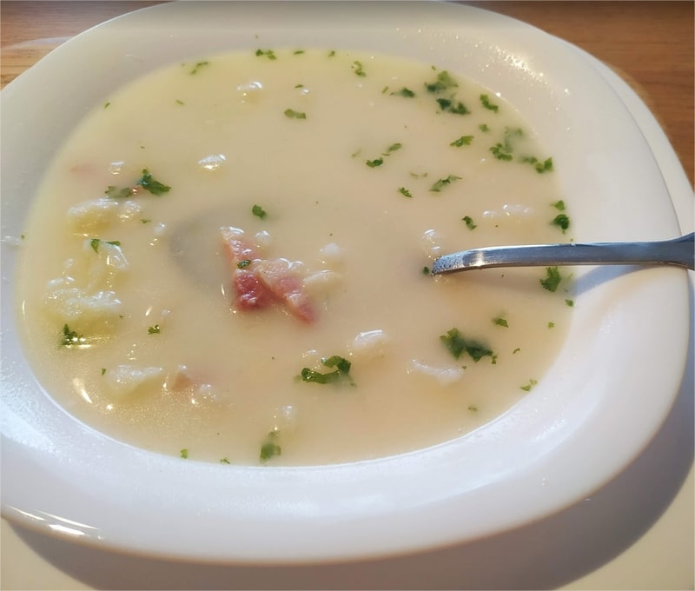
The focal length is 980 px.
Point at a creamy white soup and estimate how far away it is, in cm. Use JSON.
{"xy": [292, 261], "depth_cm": 28.6}
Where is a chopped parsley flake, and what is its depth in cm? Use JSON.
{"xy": [464, 346], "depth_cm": 27.0}
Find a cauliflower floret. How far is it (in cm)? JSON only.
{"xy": [82, 305], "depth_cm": 26.8}
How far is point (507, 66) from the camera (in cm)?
34.0
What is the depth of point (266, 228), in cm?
29.5
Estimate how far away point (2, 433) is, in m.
0.23
